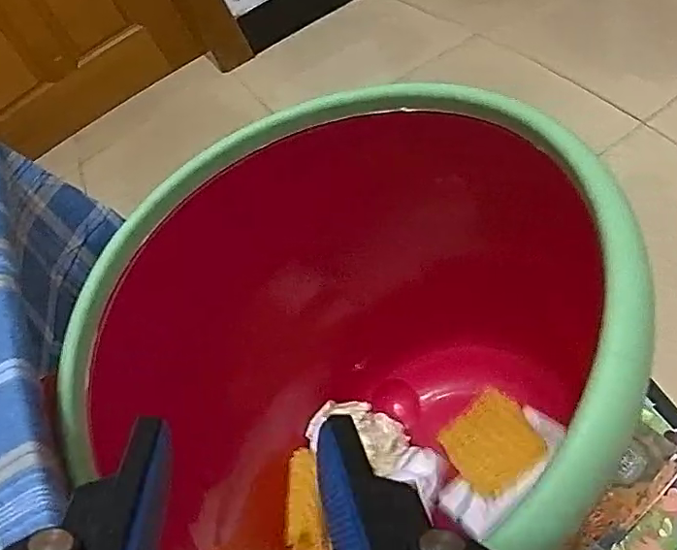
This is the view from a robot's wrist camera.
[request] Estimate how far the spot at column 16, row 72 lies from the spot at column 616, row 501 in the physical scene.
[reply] 175.8 cm
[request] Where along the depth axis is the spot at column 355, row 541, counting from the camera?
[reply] 8.6 cm
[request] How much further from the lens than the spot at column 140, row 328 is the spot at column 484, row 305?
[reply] 7.8 cm
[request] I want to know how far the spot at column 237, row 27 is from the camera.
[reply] 149.8 cm
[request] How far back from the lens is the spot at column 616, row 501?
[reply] 35.4 cm
